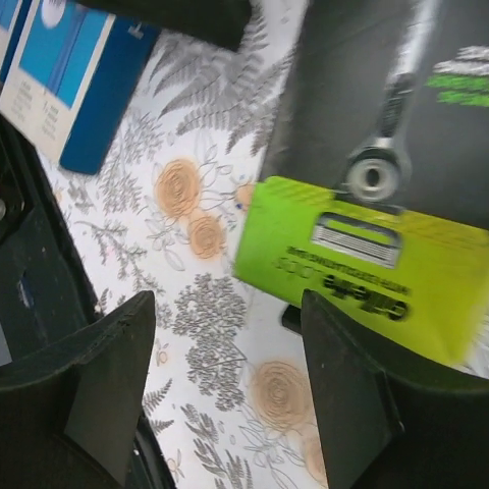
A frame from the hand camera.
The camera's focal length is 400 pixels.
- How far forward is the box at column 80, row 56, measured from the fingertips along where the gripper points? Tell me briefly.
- Looks like 0.200m.
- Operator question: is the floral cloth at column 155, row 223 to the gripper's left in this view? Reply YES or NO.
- YES
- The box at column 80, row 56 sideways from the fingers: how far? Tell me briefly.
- For the box at column 80, row 56: 0.105m left.
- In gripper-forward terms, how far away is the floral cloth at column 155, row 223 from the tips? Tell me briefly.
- 0.115m.
